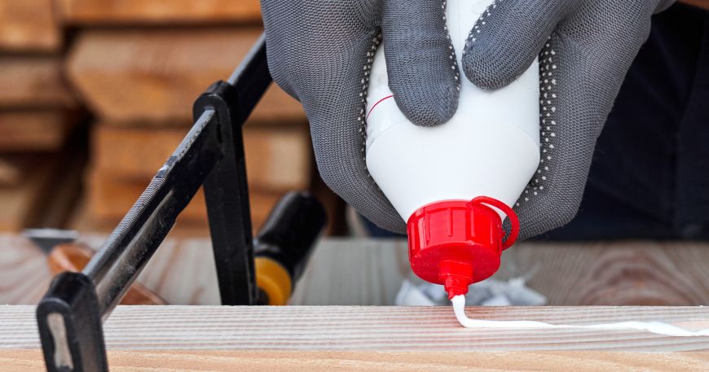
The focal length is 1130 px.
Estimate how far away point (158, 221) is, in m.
0.434
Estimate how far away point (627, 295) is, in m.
0.642
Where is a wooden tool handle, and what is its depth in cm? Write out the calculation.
Position in the image: (82, 258)
Edge pixels: (52, 249), (165, 304)
Apparent span = √((165 - 52)² + (304 - 249)²) = 126 px
Physical span ≈ 6.4 cm
Depth = focal length · physical span / apparent span = 1130 · 6.4 / 126 = 57.4 cm
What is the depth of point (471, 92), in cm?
44.7
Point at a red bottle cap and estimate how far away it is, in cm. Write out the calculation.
Position in the image: (459, 242)
Edge pixels: (409, 261), (517, 217)
Apparent span = √((517 - 409)² + (261 - 217)²) = 117 px
Physical span ≈ 4.5 cm
Depth = focal length · physical span / apparent span = 1130 · 4.5 / 117 = 43.5 cm
